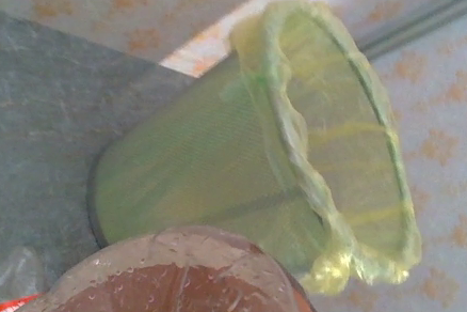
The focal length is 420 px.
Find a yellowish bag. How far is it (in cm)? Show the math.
Location: (329, 146)
Edges: (88, 198), (394, 128)
Span in the image = sqrt((394 - 88)^2 + (198 - 128)^2) = 314 px
Real span: about 36.1 cm
Depth = focal length * real span / span in the image = 420 * 36.1 / 314 = 48.3 cm
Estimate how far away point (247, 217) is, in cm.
34.4
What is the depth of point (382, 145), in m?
0.481
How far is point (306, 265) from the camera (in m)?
0.337
